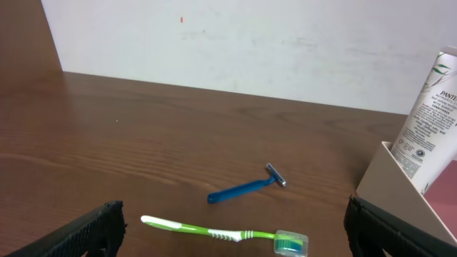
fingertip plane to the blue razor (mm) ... 171
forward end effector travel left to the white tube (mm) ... 138
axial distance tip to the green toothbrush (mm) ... 101
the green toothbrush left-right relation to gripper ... right
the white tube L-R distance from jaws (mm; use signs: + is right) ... 207
